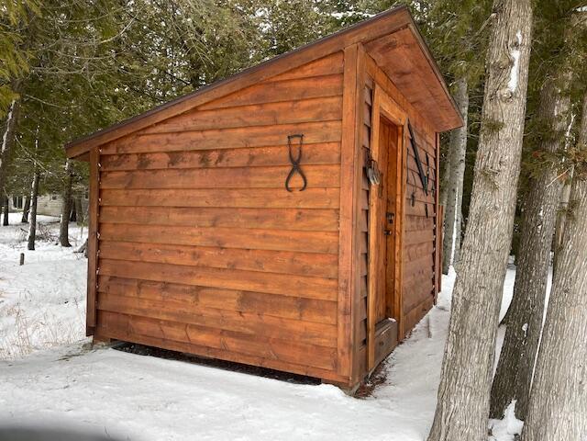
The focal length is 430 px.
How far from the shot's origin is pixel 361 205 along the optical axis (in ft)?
11.8

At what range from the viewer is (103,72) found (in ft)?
20.7

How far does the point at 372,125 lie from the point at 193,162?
5.84 feet

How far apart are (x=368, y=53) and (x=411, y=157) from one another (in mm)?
1909

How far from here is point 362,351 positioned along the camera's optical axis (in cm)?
372

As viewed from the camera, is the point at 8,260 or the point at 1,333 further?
the point at 8,260

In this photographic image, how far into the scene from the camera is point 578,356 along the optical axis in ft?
8.19

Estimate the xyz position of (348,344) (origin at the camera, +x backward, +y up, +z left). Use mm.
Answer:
(-3457, -985, -436)

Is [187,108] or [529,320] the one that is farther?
[187,108]

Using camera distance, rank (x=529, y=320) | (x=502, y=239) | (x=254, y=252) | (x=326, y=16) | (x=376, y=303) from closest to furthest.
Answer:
(x=502, y=239) → (x=529, y=320) → (x=254, y=252) → (x=376, y=303) → (x=326, y=16)

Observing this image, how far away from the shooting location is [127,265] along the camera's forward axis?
4703mm

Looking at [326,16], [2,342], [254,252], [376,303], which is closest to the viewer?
[254,252]

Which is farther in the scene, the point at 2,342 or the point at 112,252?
the point at 2,342

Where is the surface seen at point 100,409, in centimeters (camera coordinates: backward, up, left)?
(-313, -136, 140)

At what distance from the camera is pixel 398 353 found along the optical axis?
15.8 feet

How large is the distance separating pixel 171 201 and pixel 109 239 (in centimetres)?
98

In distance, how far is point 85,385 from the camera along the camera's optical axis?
3.58 m

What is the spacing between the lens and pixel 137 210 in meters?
4.67

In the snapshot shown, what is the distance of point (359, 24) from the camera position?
3352mm

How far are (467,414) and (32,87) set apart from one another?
7.41 metres

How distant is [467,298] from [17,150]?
888 centimetres

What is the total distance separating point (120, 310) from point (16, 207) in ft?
136

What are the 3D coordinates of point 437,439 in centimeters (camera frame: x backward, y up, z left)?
(-267, -135, -89)
